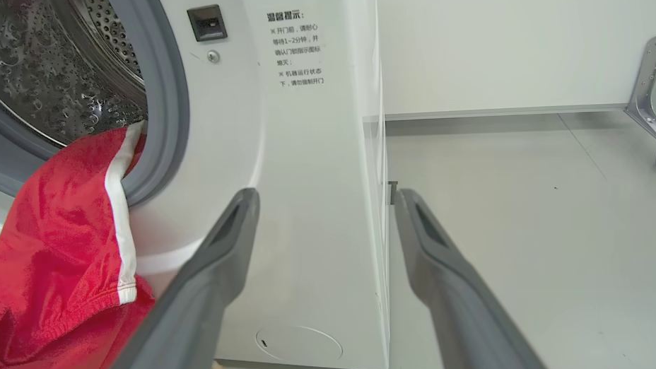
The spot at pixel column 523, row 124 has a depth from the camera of 89.5 centimeters.
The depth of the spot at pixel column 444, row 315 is 7.3 centimeters.
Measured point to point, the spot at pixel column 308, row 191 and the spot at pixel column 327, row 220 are 3.2 centimeters apart.
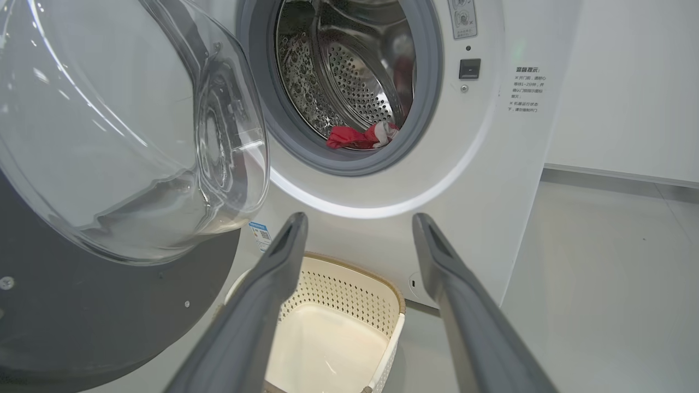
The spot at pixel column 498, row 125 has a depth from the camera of 28.3 centimeters.
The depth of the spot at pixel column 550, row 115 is 26.0 centimeters.
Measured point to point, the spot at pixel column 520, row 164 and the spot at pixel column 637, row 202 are 75.6 centimeters apart.
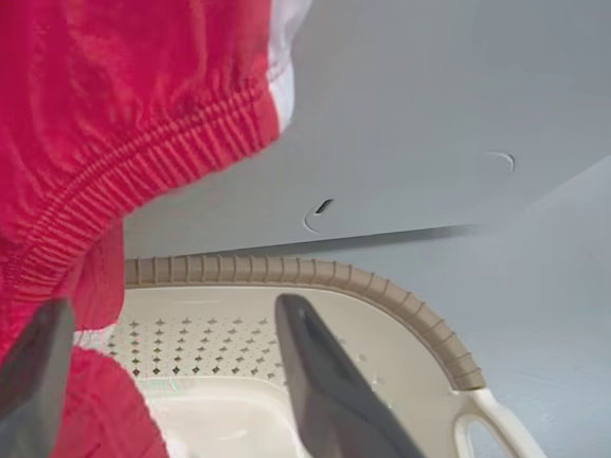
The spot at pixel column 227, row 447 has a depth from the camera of 26.4 centimeters.
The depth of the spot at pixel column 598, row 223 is 45.0 centimeters.
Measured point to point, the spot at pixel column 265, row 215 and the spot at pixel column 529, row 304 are 24.4 centimeters apart.
